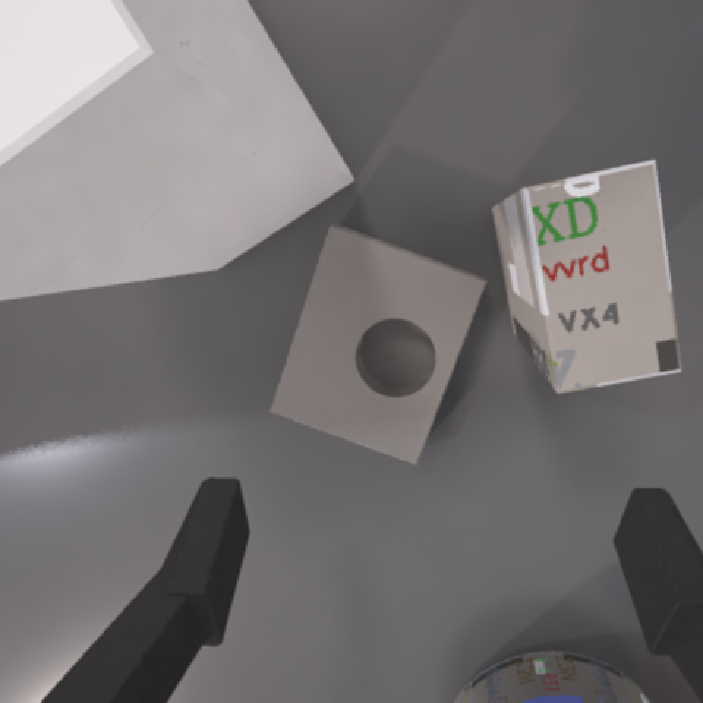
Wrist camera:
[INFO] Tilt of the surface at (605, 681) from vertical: 0°
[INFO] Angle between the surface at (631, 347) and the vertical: 90°
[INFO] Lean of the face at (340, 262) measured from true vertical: 90°
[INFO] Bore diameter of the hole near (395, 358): 0.026 m
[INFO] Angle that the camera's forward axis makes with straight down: 14°
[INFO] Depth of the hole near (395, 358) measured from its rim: 0.013 m
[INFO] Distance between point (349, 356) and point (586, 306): 0.092 m
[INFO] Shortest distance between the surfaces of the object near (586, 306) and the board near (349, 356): 0.007 m
